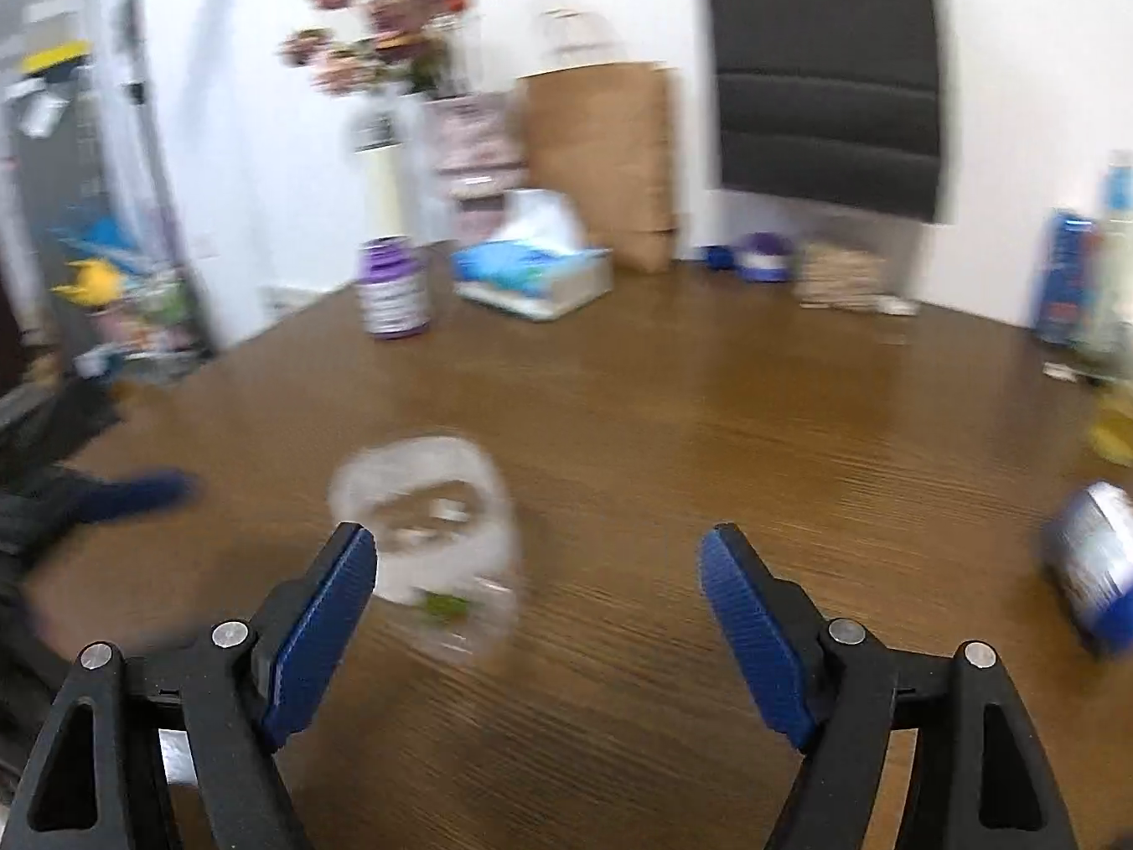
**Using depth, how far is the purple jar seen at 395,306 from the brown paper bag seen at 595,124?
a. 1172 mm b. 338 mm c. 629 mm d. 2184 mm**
b

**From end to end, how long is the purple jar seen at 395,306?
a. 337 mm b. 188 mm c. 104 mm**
c

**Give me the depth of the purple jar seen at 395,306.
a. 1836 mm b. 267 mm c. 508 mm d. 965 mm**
c

